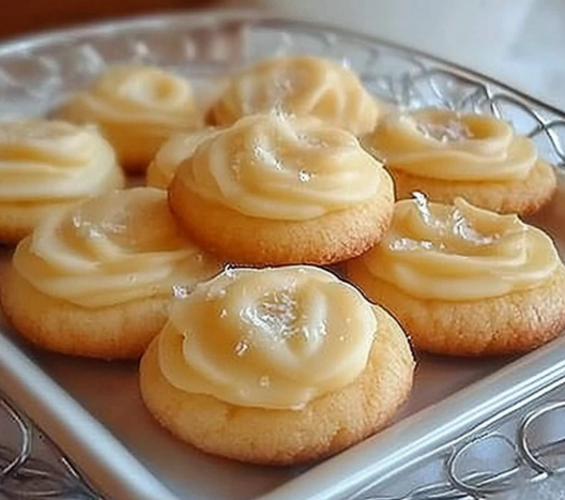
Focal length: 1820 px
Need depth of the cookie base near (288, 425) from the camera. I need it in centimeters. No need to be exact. about 39 centimeters
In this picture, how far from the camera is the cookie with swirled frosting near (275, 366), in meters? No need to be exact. about 0.39 meters
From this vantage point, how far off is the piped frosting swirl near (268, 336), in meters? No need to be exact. about 0.40 meters
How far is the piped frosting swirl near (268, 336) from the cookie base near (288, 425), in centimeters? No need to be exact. about 2 centimeters
